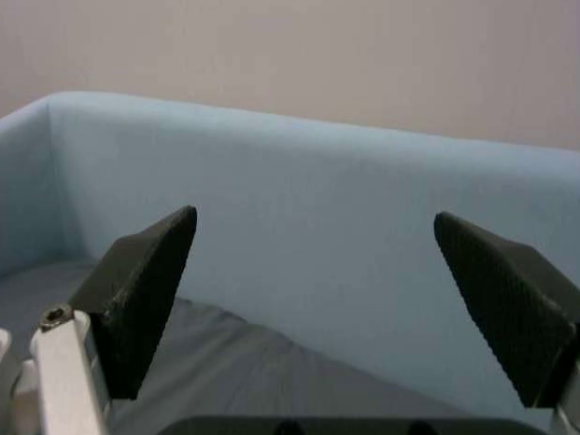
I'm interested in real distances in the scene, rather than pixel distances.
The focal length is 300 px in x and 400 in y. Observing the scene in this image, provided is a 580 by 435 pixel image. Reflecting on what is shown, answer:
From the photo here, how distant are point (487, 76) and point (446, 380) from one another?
0.467m

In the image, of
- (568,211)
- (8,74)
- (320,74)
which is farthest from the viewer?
(8,74)

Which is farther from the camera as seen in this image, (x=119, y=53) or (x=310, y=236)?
(x=119, y=53)

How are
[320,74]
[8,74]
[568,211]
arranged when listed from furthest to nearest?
[8,74], [320,74], [568,211]

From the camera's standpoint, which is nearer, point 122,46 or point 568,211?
point 568,211

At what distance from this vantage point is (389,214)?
0.590 meters

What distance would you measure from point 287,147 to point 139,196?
440mm

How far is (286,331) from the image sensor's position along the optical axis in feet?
2.398

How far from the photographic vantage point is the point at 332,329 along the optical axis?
2.236 feet

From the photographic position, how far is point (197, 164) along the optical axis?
71.8cm

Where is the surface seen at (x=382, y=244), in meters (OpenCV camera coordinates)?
(0.185, 0.040, 0.606)

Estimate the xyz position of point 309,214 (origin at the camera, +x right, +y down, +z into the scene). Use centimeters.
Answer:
(4.2, -0.5, 64.7)

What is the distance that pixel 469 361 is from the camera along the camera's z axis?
1.930 feet

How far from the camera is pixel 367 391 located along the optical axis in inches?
22.24

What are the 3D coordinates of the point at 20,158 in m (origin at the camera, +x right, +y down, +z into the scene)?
(-0.713, -0.117, 0.792)

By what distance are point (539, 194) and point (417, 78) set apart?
0.917 feet

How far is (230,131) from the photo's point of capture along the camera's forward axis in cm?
67.5

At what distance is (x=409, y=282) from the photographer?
60.0 cm

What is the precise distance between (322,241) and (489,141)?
0.348 meters

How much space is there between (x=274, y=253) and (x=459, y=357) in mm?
415

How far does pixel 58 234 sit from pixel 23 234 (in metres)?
0.087

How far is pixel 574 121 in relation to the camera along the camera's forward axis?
22.52 inches

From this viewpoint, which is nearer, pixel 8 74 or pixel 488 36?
pixel 488 36
